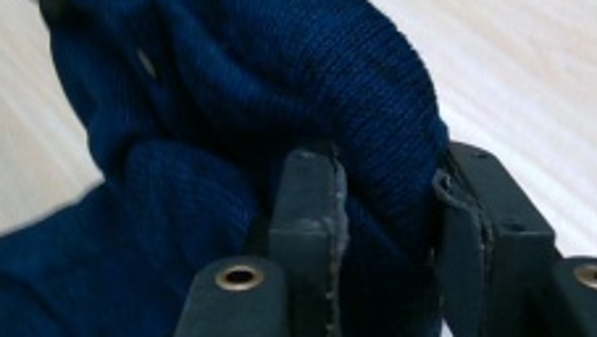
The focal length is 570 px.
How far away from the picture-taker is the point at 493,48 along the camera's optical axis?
311mm

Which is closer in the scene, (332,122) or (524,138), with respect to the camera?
(332,122)

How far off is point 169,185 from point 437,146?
50 millimetres

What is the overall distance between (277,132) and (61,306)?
182 mm

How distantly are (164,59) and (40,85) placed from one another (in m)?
0.24

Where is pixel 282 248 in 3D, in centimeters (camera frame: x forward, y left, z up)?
(7.1, 0.2, -1.0)

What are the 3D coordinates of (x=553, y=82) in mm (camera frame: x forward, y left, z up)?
(294, -136, 46)

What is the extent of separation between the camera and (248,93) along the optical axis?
0.324ft

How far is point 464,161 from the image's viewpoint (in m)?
0.09

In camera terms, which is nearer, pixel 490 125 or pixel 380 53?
pixel 380 53

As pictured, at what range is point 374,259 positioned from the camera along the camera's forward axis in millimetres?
90

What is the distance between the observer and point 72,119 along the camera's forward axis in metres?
0.31

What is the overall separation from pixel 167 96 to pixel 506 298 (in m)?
0.08

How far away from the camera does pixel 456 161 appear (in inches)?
3.60

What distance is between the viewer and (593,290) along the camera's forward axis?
2.54 inches

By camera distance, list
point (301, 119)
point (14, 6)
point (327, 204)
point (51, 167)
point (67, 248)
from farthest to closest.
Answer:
1. point (14, 6)
2. point (51, 167)
3. point (67, 248)
4. point (301, 119)
5. point (327, 204)

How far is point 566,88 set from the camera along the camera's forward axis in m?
0.29

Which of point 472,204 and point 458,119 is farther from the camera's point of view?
point 458,119

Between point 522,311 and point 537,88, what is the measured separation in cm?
25.0

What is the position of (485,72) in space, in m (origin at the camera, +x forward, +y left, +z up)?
(0.302, -0.101, 0.052)

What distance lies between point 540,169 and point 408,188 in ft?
0.67

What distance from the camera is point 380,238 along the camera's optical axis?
0.09m

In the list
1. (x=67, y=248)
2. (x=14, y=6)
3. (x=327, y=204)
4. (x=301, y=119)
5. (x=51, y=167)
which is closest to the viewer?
(x=327, y=204)
